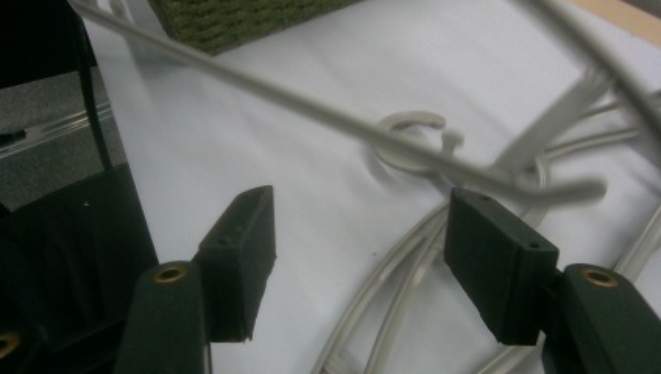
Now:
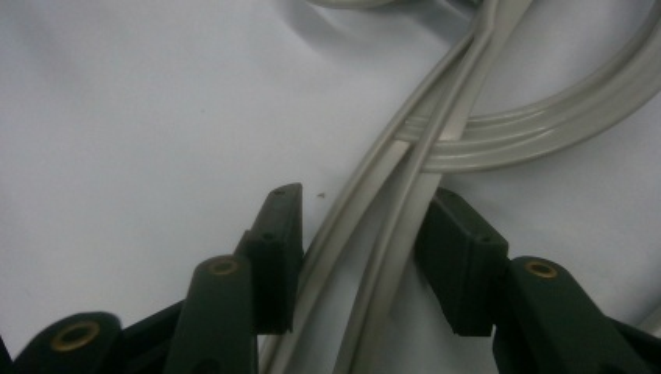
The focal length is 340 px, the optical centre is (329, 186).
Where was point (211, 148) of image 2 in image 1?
[314, 217]
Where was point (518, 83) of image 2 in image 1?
hidden
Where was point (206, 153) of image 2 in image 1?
[311, 219]
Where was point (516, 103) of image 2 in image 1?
hidden
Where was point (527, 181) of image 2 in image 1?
hidden
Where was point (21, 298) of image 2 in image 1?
hidden
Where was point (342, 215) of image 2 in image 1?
[384, 264]
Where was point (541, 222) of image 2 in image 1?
hidden
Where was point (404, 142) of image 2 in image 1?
[420, 235]
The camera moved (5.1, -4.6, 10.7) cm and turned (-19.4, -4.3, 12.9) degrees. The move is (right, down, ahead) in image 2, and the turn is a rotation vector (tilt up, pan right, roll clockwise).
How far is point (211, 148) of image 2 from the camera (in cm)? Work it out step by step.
Match in image 1: (314, 217)
Lens distortion: small
With the camera's turn undone = (314, 217) rotated by (19.4, 4.3, -12.9) degrees = (334, 101)
Parallax in x = 334 - 211 = 123 px
Pixels from centre = 334 - 329 = 5 px
Depth = (focal length × move right - pixels from centre × move ahead) / parallax = (340 × 5.1 - 5 × 10.7) / 123 = (1734 - 53.5) / 123 = 1680.5 / 123 = 13.7 cm
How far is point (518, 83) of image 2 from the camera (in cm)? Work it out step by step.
Match in image 1: hidden, so can't triangulate
Depth by eye ≈ 11.8 cm
